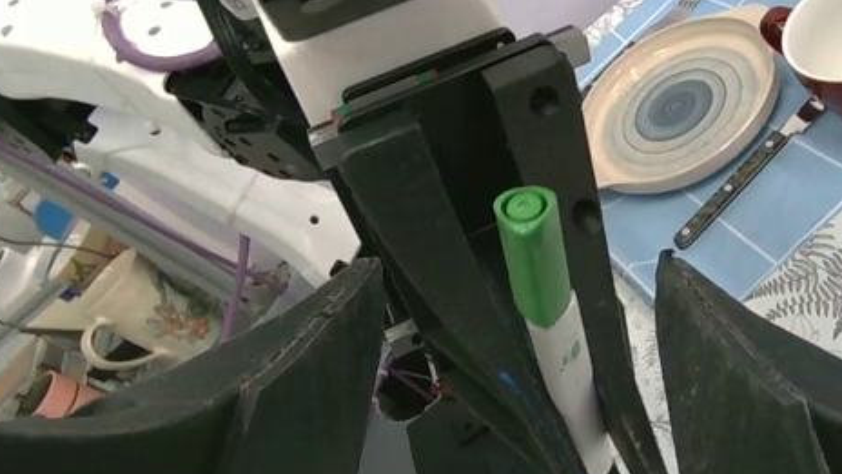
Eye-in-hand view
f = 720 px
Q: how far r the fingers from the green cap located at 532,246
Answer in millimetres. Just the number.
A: 13
